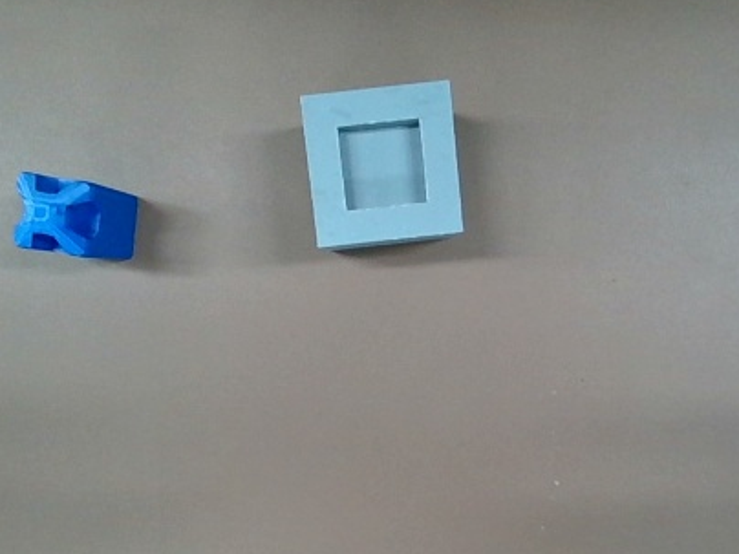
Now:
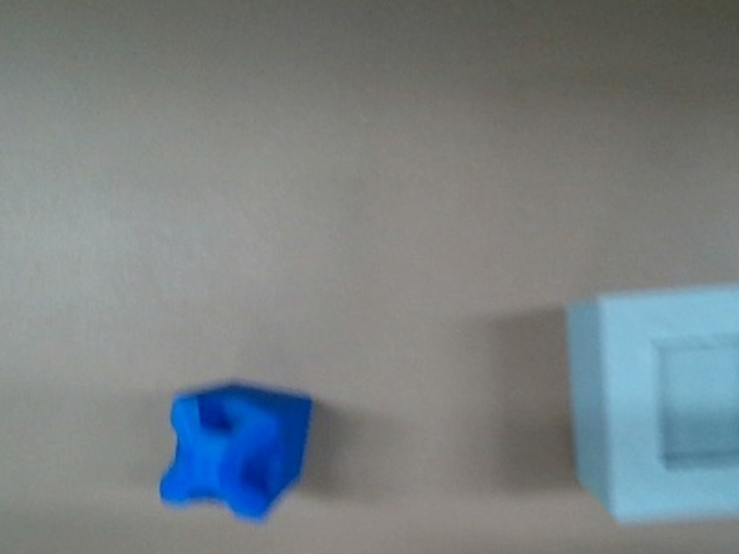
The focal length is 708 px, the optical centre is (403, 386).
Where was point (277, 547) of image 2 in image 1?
[119, 309]
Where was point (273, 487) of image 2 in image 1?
[97, 240]
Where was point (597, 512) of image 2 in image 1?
[346, 274]
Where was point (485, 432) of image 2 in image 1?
[263, 218]
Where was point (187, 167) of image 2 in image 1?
[33, 25]
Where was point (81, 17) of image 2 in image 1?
out of view
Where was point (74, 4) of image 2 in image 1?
out of view
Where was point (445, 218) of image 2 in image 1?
[225, 61]
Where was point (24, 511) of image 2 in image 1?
out of view
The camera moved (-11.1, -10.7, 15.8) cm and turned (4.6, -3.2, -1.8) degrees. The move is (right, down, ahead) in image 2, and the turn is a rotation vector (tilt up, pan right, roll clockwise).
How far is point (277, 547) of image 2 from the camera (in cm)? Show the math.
Match in image 1: (119, 309)
Lens distortion: small
With the camera's turn undone = (119, 309) rotated by (-4.6, 3.2, 1.8) degrees = (167, 359)
Parallax in y = 359 - 547 = -188 px
Pixels from centre = 359 - 386 = -27 px
Depth = (focal length * move down - pixels from centre * move ahead) / parallax = (708 * (-10.7) - (-27) * 15.8) / (-188) = (-7575.6 - (-426.6)) / (-188) = -7149 / (-188) = 38.0 cm
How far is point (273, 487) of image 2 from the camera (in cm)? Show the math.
Match in image 1: (97, 240)
Lens distortion: small
With the camera's turn undone = (97, 240) rotated by (-4.6, 3.2, 1.8) degrees = (150, 292)
Parallax in y = 292 - 487 = -195 px
Pixels from centre = 292 - 386 = -94 px
Depth = (focal length * move down - pixels from centre * move ahead) / parallax = (708 * (-10.7) - (-94) * 15.8) / (-195) = (-7575.6 - (-1485.2)) / (-195) = -6090.4 / (-195) = 31.2 cm
